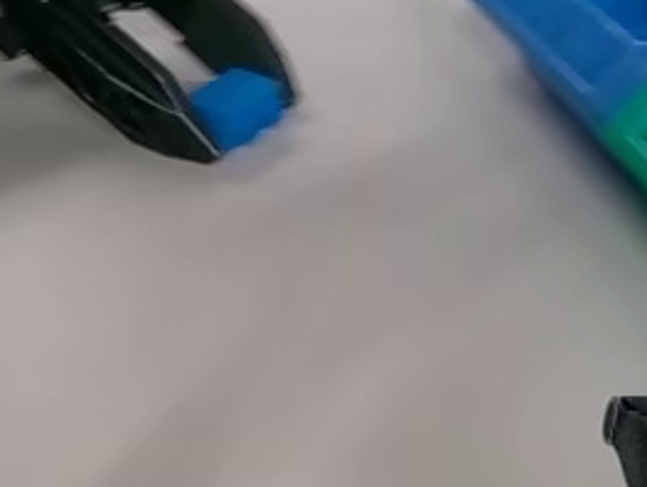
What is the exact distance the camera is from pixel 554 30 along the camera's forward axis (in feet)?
1.100

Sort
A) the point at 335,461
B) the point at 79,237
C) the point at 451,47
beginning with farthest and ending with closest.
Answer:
the point at 451,47
the point at 79,237
the point at 335,461

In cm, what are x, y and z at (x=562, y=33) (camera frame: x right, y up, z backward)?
(7.6, 6.7, -33.1)

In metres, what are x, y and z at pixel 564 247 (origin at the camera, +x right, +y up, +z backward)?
(0.069, -0.002, -0.291)

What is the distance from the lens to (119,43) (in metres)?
0.310

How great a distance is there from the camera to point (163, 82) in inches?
12.14

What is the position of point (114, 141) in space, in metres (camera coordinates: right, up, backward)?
(-0.069, 0.034, -0.322)

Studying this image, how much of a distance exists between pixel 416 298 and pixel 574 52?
0.107 m

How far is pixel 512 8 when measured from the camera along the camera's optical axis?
1.179ft

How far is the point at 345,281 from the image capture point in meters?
0.271

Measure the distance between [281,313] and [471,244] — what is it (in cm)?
6.5

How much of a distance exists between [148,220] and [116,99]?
50 millimetres

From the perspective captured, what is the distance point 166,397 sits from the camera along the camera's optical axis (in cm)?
22.7

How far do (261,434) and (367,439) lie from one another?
0.024m

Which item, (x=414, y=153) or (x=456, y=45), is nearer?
(x=414, y=153)

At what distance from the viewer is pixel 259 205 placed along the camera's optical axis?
29.8cm

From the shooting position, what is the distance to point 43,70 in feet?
1.175

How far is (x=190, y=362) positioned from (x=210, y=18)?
163mm

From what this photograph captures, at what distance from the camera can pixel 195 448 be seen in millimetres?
214

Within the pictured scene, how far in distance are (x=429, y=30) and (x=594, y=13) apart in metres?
0.101

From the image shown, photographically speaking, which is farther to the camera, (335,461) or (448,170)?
(448,170)

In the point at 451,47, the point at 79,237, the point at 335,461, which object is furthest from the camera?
the point at 451,47

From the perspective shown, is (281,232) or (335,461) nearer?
(335,461)
